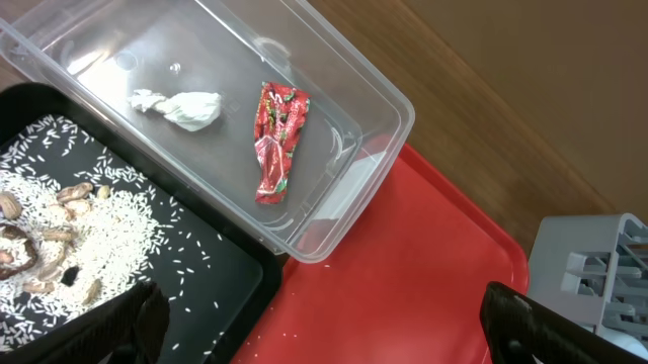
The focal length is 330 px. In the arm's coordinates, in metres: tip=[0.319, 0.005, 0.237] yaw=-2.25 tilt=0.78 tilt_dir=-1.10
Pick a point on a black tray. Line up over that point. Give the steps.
Black tray: at (239, 283)
Going straight down, the gripper lands at: (227, 273)
Error right in the picture ≈ 0.011 m
Error up in the picture ≈ -0.009 m
Picture right, in the arm's axes = (cos(yaw), sin(yaw)) = (cos(-2.25), sin(-2.25)) = (-0.628, -0.778)
Picture up, in the arm's axes = (-sin(yaw), cos(yaw)) = (0.778, -0.628)
Move = error right · picture right + error up · picture up = 0.011 · (-0.628, -0.778) + (-0.009) · (0.778, -0.628) = (-0.014, -0.003) m
Goal = tip + move = (0.319, 0.005) + (-0.014, -0.003) = (0.305, 0.002) m
Length of the move = √((-0.014)² + (-0.003)²) = 0.014 m
Lined up before moving (within 0.02 m)? 0.014 < 0.02, so yes
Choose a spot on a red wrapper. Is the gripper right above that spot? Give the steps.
Red wrapper: at (285, 102)
Going straight down, the gripper lands at: (227, 273)
Error right in the picture ≈ 0.045 m
Error up in the picture ≈ 0.183 m
Picture right, in the arm's axes = (cos(yaw), sin(yaw)) = (cos(-2.25), sin(-2.25)) = (-0.628, -0.778)
Picture up, in the arm's axes = (-sin(yaw), cos(yaw)) = (0.778, -0.628)
Move = error right · picture right + error up · picture up = 0.045 · (-0.628, -0.778) + 0.183 · (0.778, -0.628) = (0.114, -0.150) m
Goal = tip + move = (0.319, 0.005) + (0.114, -0.150) = (0.433, -0.145) m
Length of the move = √(0.114² + (-0.150)²) = 0.188 m
Lined up (within 0.02 m)? 0.188 ≥ 0.02, so no
